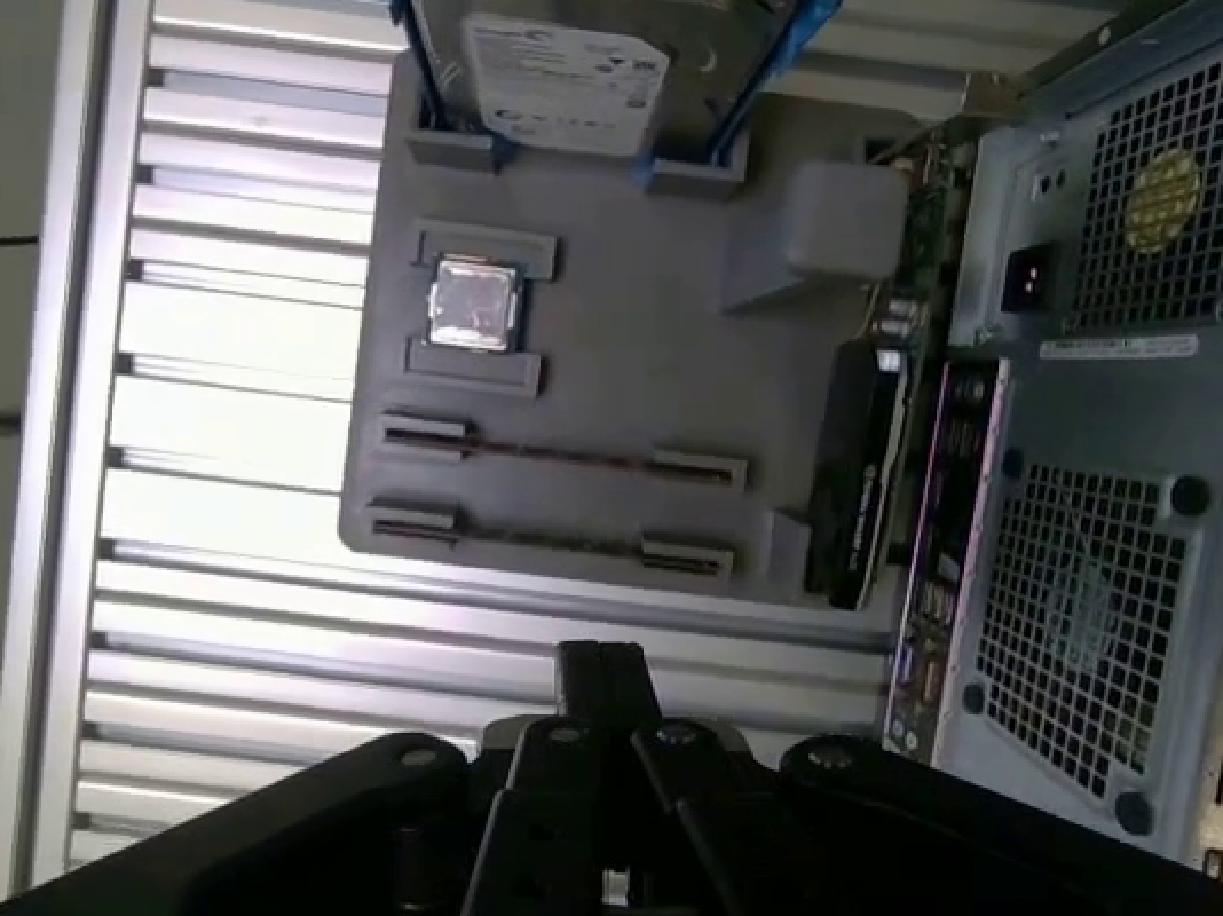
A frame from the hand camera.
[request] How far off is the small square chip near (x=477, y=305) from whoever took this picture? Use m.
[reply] Around 0.353 metres
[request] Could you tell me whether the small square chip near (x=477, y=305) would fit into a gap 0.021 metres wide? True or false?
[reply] False
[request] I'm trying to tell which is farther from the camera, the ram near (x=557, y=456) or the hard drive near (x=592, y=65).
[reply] The ram
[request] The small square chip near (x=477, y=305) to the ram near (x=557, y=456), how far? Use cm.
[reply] Around 6.8 centimetres
